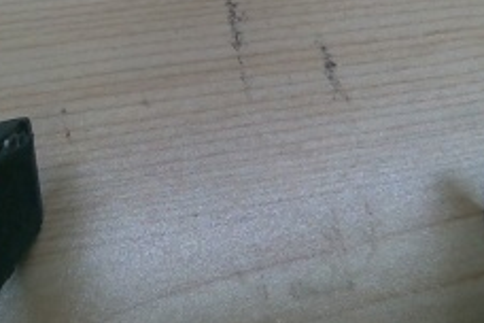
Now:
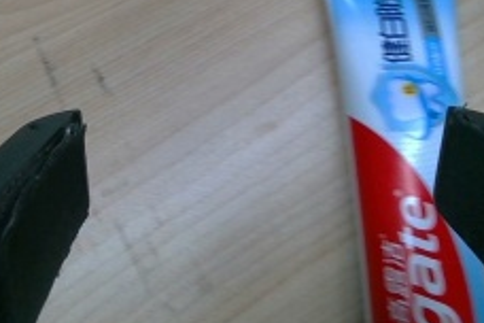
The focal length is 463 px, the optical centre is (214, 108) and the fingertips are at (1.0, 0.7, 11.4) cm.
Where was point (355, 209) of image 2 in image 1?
out of view
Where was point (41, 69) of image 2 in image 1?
[220, 12]
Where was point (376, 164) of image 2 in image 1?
out of view
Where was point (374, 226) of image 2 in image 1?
out of view
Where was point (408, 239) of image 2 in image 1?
out of view
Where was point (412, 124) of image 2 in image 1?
out of view
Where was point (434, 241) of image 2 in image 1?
out of view
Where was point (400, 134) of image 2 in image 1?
out of view
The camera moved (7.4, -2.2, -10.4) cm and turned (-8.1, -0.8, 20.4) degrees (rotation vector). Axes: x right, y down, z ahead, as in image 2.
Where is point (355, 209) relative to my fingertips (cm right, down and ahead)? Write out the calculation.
In image 1: out of view, so can't triangulate
Estimated depth ≈ 16.4 cm
Right of the camera = (x - centre x) · depth / focal length = (355 - 214) · 16.4 / 463 = 5.0 cm
Down from the camera = (y - centre y) · depth / focal length = (209 - 108) · 16.4 / 463 = 3.6 cm
Offset = (right, down, depth) - fingertips = (5.0, 3.6, 16.4) - (1.0, 0.7, 11.4) = (4.0, 2.9, 5.0) cm
Would the fingertips close on that exact spot? no
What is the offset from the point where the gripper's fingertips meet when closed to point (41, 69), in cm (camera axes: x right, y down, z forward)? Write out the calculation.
In image 1: (220, 12)
Lens distortion: small
Corrected for the turn = (220, 12) rotated by (8.1, 0.8, -20.4) degrees = (180, -54)
Shift in x = 180 - 41 = 139 px
Pixels from centre = 180 - 214 = -34 px
Depth = (focal length · move right - pixels from centre · move ahead) / shift = (463 · 7.4 - (-34) · (-10.4)) / 139 = (3426.2 - 353.6) / 139 = 3072.6 / 139 = 22.1 cm
Right of the camera = (x - centre x) · depth / focal length = (41 - 214) · 22.1 / 463 = -8.3 cm
Down from the camera = (y - centre y) · depth / focal length = (69 - 108) · 22.1 / 463 = -1.9 cm
Offset = (right, down, depth) - fingertips = (-8.3, -1.9, 22.1) - (1.0, 0.7, 11.4) = (-9.3, -2.6, 10.7) cm
Would the fingertips close on that exact spot? no
